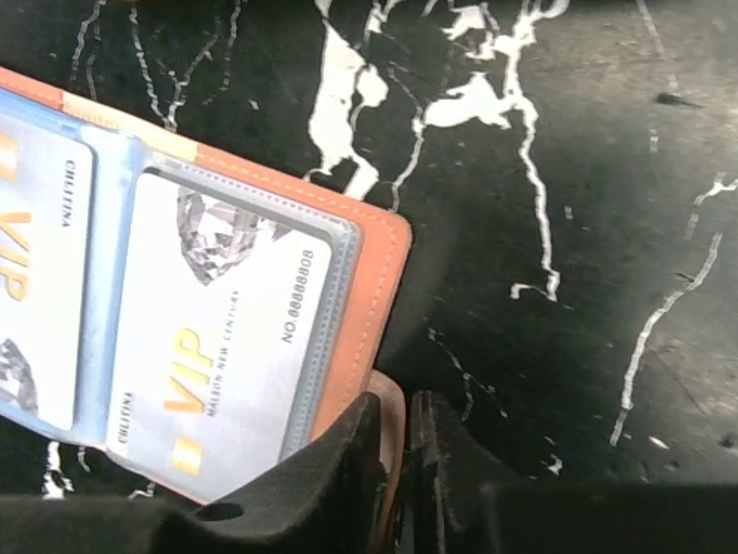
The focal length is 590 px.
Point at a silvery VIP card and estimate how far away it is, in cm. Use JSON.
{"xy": [21, 178], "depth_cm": 15.4}
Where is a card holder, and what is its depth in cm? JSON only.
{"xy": [170, 305], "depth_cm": 15.4}
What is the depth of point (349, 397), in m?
0.151
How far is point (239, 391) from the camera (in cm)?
15.6
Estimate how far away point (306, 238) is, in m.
0.140
